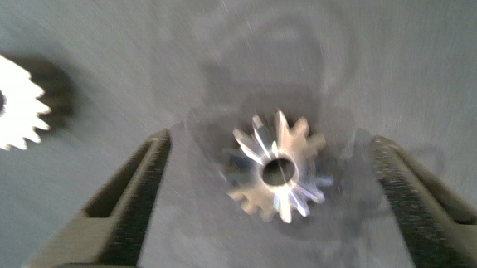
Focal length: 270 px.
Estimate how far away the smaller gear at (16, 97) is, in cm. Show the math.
Actual span ≈ 3.9 cm
Opposite edges: (16, 65), (16, 147)
Apparent span = 147 - 65 = 82 px
Depth = focal length · actual span / apparent span = 270 · 3.9 / 82 = 12.8 cm
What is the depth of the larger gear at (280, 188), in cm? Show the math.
Actual span ≈ 4.5 cm
Opposite edges: (270, 130), (286, 222)
Apparent span = √((286 - 270)² + (222 - 130)²) = 93 px
Depth = focal length · actual span / apparent span = 270 · 4.5 / 93 = 13.1 cm
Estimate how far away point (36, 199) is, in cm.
15.9
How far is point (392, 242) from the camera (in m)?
0.168
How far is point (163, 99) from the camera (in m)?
0.142
